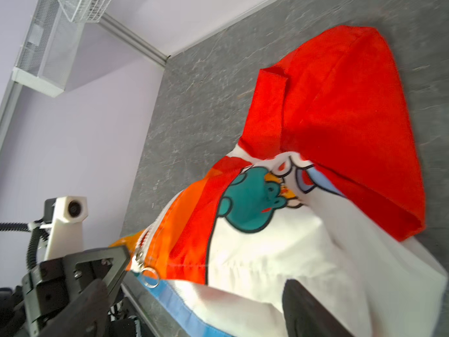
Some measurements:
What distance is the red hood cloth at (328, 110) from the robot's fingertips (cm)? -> 29.9 centimetres
